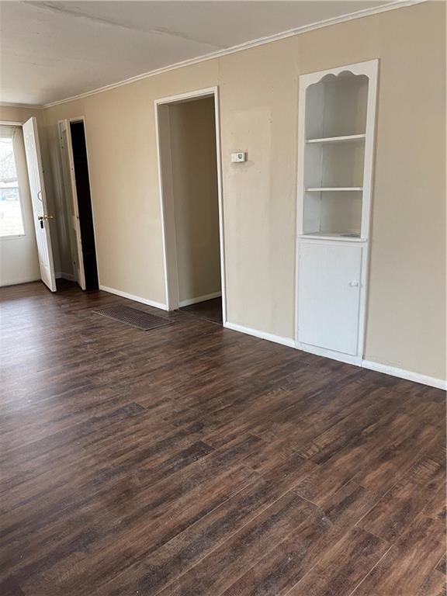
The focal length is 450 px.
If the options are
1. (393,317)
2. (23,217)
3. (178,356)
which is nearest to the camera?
(393,317)

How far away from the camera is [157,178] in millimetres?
4836

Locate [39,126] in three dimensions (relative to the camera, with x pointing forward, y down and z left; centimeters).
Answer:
(651, -247, 266)

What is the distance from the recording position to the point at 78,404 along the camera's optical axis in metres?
3.05

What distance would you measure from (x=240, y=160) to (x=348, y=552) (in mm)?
3072

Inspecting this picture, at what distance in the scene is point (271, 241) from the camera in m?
3.88

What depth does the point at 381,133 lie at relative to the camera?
9.95 feet

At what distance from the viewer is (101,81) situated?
484 cm

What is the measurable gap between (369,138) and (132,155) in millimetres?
2892

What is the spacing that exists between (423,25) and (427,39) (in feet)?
0.30

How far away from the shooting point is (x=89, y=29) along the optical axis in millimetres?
3125

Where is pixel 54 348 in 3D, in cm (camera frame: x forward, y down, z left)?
(408, 46, 153)

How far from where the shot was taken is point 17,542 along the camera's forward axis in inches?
74.8

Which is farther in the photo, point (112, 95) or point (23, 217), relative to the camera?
point (23, 217)

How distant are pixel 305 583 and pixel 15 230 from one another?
250 inches

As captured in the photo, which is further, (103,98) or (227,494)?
(103,98)

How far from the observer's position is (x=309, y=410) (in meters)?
2.89

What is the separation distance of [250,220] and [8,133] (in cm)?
435

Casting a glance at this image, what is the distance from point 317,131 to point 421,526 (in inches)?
110

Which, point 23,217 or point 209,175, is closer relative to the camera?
point 209,175

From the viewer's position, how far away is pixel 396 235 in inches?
122

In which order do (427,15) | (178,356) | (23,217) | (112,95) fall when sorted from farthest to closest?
(23,217)
(112,95)
(178,356)
(427,15)

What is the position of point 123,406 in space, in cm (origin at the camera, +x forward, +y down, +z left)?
(302, 72, 67)
